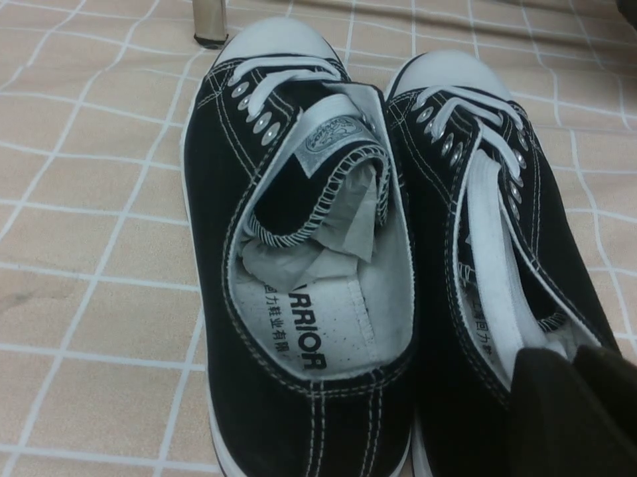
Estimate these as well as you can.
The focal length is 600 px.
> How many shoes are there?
There are two shoes.
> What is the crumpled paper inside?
The crumpled paper is inside the left shoe.
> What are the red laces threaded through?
The laces are white, threaded through shoe eyelets.
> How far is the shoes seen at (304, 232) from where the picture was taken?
approx. 21.4 centimeters
